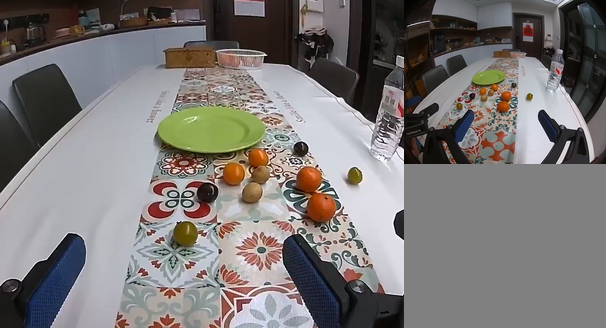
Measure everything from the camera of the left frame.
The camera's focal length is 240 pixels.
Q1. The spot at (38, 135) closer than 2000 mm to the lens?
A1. Yes.

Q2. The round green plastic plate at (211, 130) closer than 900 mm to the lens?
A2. Yes.

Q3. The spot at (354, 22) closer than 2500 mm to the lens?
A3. Yes.

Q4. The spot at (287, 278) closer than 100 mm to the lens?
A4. No.

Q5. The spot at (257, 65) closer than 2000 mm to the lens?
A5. Yes.

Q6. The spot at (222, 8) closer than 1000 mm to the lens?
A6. No.

